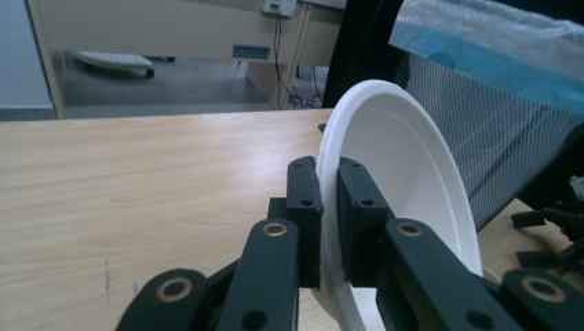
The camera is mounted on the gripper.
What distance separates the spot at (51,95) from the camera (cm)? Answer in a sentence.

Relative to the camera, the spot at (51,95) sits at a depth of 127.2 cm.

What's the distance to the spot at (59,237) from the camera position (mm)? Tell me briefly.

The spot at (59,237) sits 281 mm from the camera.

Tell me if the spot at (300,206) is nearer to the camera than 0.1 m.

Yes.

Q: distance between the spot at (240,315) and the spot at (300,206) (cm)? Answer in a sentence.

The vector from the spot at (240,315) to the spot at (300,206) has a length of 3.4 cm.

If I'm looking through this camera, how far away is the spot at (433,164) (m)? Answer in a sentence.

The distance between the lens and the spot at (433,164) is 0.200 m.

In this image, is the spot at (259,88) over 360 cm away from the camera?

No.

